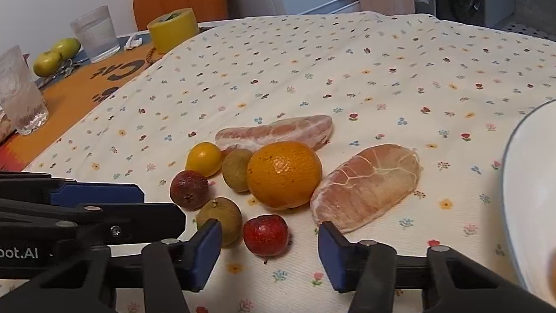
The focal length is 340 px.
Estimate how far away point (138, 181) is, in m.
0.255
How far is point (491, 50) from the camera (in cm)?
29.8
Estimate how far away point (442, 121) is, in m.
0.226
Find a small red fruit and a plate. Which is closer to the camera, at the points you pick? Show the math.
Small red fruit: at (265, 235), depth ≈ 16.9 cm
Plate: at (537, 165), depth ≈ 14.5 cm
Depths: 14.5 < 16.9
Answer: plate
